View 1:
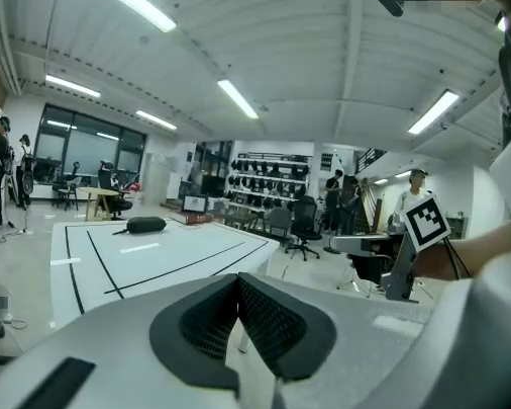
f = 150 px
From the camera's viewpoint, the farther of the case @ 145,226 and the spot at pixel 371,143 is the spot at pixel 371,143.
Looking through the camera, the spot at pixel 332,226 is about 3.75 meters away.
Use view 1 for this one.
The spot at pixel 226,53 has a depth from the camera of 1.55 meters.
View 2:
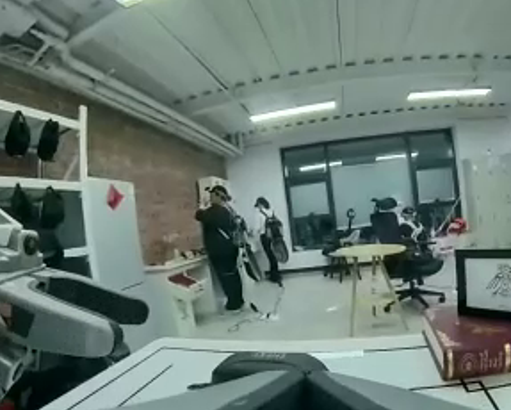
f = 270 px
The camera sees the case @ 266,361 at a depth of 0.32 meters.
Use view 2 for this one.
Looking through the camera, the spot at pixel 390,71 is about 2.91 meters away.
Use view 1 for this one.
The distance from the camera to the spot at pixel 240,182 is 3.87 meters.
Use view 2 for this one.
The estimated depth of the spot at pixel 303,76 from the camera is 3.27 meters.
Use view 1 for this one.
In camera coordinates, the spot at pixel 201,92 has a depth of 2.54 meters.
